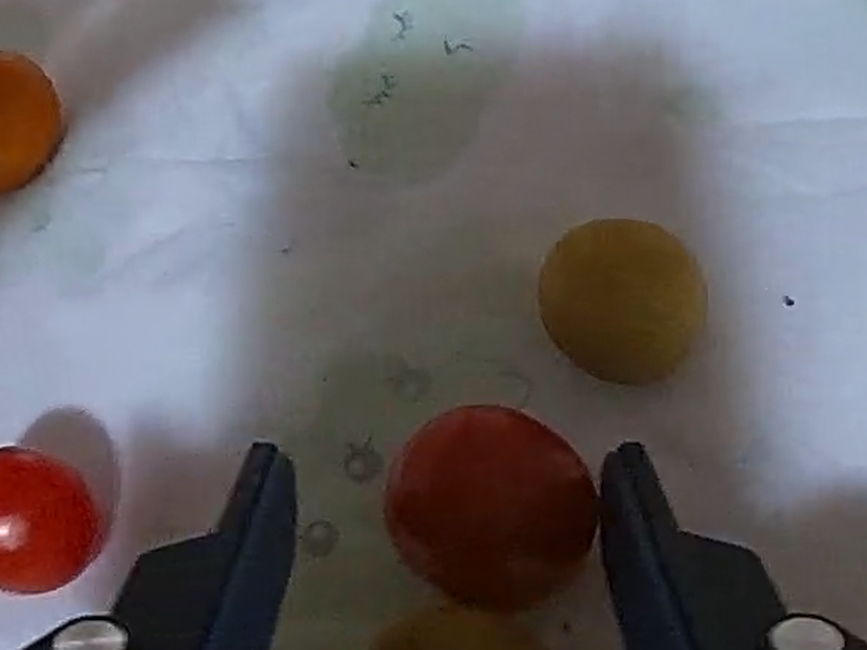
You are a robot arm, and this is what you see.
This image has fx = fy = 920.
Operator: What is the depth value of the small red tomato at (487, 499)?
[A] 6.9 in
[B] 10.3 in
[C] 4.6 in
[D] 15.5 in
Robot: C
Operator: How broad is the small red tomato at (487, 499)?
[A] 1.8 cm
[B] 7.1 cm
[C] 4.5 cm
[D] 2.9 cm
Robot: D
